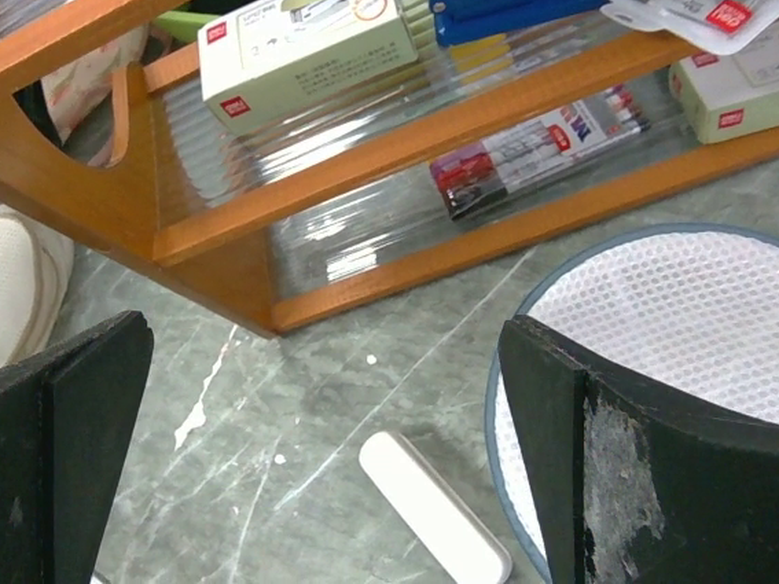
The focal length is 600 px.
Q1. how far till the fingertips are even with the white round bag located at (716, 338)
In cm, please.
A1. 4.4 cm.

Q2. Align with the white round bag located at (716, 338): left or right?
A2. Right.

